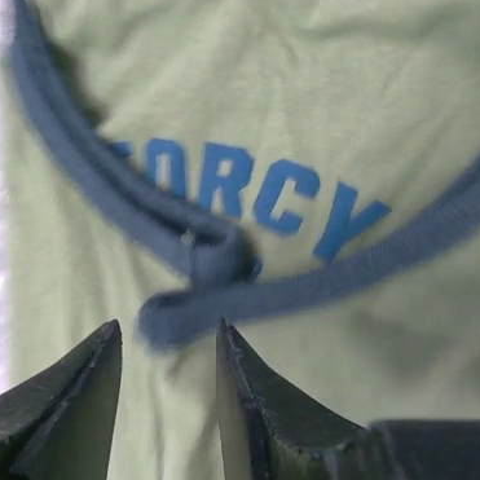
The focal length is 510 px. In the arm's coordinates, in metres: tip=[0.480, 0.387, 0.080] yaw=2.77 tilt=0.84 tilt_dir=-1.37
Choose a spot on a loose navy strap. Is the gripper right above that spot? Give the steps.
Loose navy strap: pixel (188, 313)
Spot straight below the gripper: (241, 297)
Offset right in the picture ≈ -0.021 m
Offset up in the picture ≈ -0.008 m
Picture right, in the arm's axes = (cos(yaw), sin(yaw)) = (cos(2.77), sin(2.77)) = (-0.932, 0.363)
Picture up, in the arm's axes = (-sin(yaw), cos(yaw)) = (-0.363, -0.932)
Move = offset right · picture right + offset up · picture up = -0.021 · (-0.932, 0.363) + (-0.008) · (-0.363, -0.932) = (0.022, 0.000) m
Goal = tip + move = (0.480, 0.387) + (0.022, 0.000) = (0.502, 0.387) m
Distance to move = √(0.022² + 0.000²) = 0.022 m
Lined up (within 0.02 m)? 0.022 ≥ 0.02, so no
